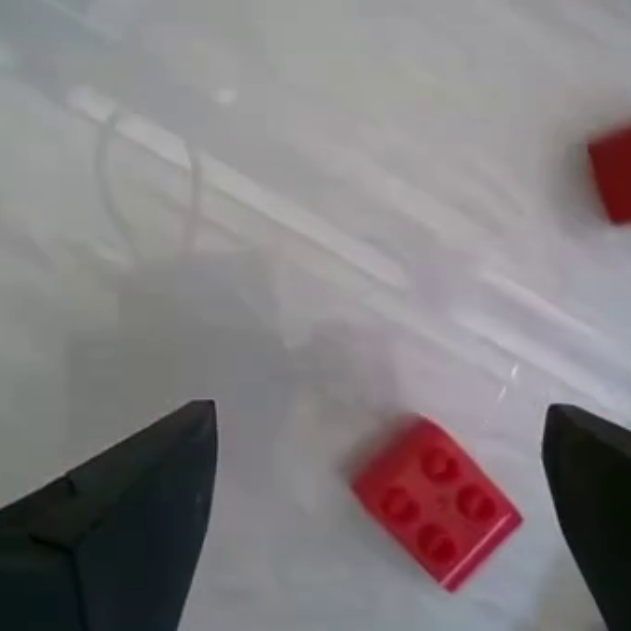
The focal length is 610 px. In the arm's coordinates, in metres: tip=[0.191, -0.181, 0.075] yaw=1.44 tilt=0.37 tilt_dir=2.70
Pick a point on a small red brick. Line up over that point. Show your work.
Small red brick: pixel (439, 503)
Going straight down, the gripper lands at: (328, 387)
Error right in the image ~ 0.032 m
Error up in the image ~ -0.033 m
Image right, in the arm's axes = (cos(yaw), sin(yaw)) = (cos(1.44), sin(1.44)) = (0.130, 0.991)
Image up, in the arm's axes = (-sin(yaw), cos(yaw)) = (-0.991, 0.130)
Move = error right * image right + error up * image up = 0.032 * (0.130, 0.991) + (-0.033) * (-0.991, 0.130) = (0.037, 0.027) m
Goal = tip + move = (0.191, -0.181) + (0.037, 0.027) = (0.228, -0.154) m
Distance to move = sqrt(0.037**2 + 0.027**2) = 0.046 m
Lined up before moving (within 0.02 m)? 0.046 >= 0.02, so no
